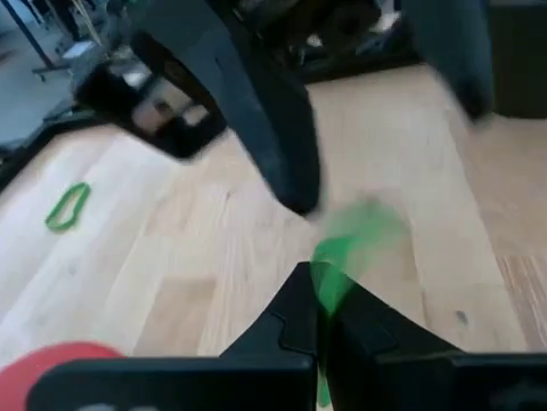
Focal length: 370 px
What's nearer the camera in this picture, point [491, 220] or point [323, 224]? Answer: point [491, 220]
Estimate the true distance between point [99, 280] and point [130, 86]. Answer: It comes to 211 millimeters.
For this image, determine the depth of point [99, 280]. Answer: Roughly 306 millimeters.
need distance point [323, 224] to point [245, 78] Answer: ~209 millimeters
